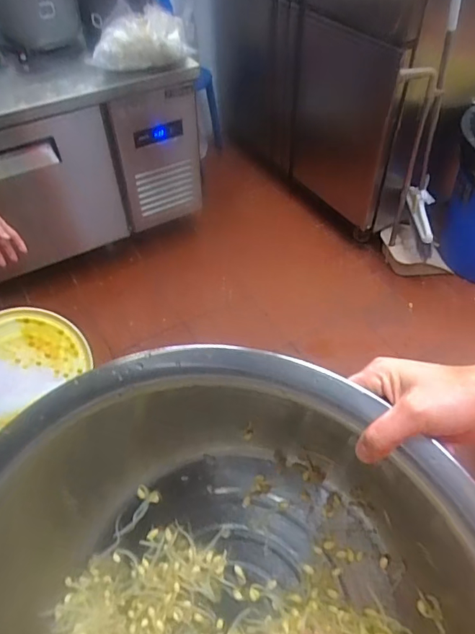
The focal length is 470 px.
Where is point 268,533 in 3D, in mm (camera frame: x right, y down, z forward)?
(34, 237, 527)

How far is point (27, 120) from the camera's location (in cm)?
139.6

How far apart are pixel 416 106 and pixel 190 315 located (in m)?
1.162

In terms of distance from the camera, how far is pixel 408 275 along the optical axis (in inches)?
74.77

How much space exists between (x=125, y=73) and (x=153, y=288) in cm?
86.1

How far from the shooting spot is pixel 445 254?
184.0cm

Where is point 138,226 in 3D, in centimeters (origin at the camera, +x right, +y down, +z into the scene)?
(-40.5, -36.8, 191.1)

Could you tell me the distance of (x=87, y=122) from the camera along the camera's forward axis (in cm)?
146.8

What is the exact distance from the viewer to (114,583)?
0.532m

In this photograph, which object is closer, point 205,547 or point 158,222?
point 205,547

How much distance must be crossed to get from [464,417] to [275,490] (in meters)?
0.261

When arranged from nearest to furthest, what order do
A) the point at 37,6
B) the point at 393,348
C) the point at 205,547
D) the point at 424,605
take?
1. the point at 424,605
2. the point at 205,547
3. the point at 37,6
4. the point at 393,348

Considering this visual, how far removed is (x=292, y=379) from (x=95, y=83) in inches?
50.99

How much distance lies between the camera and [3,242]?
1055 millimetres

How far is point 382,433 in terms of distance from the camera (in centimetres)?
34.5

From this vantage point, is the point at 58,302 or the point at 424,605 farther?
the point at 58,302

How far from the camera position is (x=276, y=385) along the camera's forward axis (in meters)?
0.397

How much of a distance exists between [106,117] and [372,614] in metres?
1.472

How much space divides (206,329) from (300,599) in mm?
1584

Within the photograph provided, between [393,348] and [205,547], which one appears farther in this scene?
[393,348]

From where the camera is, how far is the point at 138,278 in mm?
1969

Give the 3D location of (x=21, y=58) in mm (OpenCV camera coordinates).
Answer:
(-714, -854, 1526)

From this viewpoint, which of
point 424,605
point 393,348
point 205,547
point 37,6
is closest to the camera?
point 424,605
